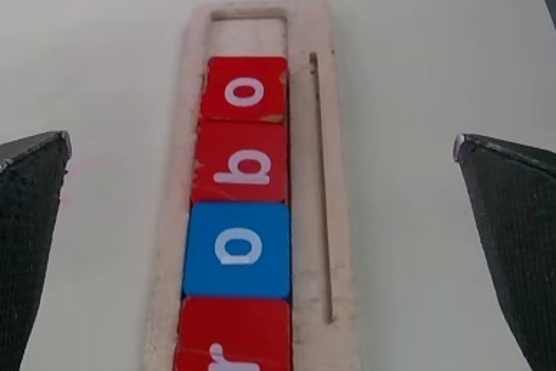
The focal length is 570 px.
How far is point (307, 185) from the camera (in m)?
0.18
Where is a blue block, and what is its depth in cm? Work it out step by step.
Location: (238, 242)
Opposite edges: (186, 248), (289, 251)
Span in the image = sqrt((289 - 186)^2 + (251 - 248)^2) = 103 px
Physical span ≈ 3.1 cm
Distance from the camera = focal length * physical span / span in the image = 570 * 3.1 / 103 = 17.2 cm
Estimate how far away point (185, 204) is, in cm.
18.3
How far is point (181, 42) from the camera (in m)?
0.24
